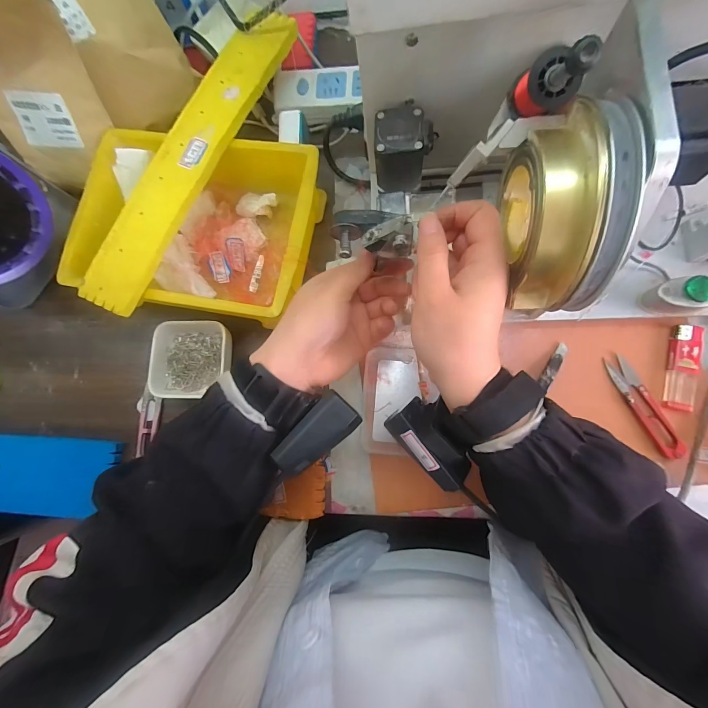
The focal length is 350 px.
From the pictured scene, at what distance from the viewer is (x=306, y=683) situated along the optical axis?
180 mm

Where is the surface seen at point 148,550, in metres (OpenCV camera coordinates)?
(-0.132, 0.126, 0.224)

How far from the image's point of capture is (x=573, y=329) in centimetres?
34.8

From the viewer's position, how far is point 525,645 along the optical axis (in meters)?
0.179

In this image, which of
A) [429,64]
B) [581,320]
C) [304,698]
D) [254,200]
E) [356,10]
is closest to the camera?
[304,698]

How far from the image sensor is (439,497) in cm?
34.0

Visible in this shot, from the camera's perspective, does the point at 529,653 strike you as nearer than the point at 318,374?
Yes

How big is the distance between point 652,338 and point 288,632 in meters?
0.404

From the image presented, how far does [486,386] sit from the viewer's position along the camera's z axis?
0.742 ft

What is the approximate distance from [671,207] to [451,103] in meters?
0.237

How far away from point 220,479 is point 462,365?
18.1 centimetres

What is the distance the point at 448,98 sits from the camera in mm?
299

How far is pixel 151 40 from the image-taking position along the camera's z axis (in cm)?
36.1

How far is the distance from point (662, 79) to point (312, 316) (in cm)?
22.8

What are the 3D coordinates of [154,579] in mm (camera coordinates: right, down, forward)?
(-125, 141, 219)

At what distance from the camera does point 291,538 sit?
0.332 m

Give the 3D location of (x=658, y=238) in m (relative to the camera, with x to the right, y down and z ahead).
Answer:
(0.296, -0.113, 0.340)

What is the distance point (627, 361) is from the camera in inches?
13.38

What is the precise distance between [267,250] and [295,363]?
18.8 centimetres

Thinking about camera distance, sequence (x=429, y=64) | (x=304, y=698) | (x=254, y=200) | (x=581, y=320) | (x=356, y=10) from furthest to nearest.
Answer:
(x=254, y=200)
(x=581, y=320)
(x=429, y=64)
(x=356, y=10)
(x=304, y=698)

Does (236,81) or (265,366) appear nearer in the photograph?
(265,366)

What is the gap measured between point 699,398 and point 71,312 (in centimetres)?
68.4

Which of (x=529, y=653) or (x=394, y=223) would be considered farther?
(x=394, y=223)
